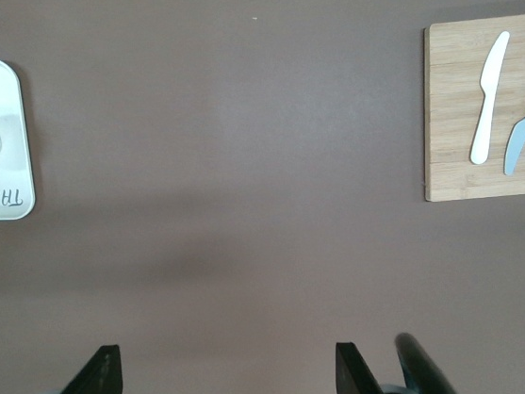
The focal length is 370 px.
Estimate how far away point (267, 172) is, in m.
0.525
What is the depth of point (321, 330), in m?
0.570
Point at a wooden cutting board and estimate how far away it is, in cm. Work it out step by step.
Position in the image: (458, 45)
Opposite edges: (487, 19), (487, 196)
Size in the image = 196 - 19 = 177 px
Physical size: about 23.6 cm
Depth = focal length * physical size / size in the image = 370 * 23.6 / 177 = 49.3 cm
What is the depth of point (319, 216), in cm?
53.7
